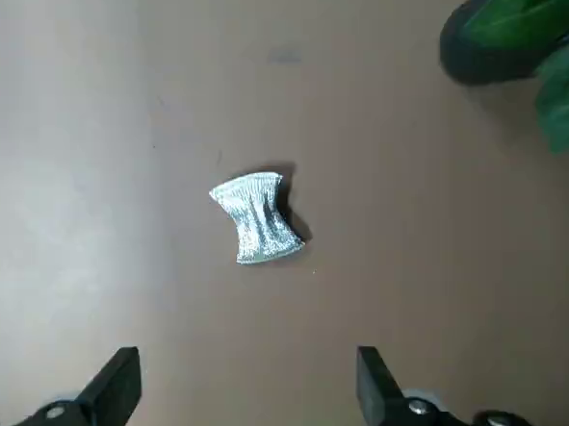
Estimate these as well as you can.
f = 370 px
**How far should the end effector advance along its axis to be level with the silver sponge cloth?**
32.5 cm

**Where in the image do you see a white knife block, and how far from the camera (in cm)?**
not in the image

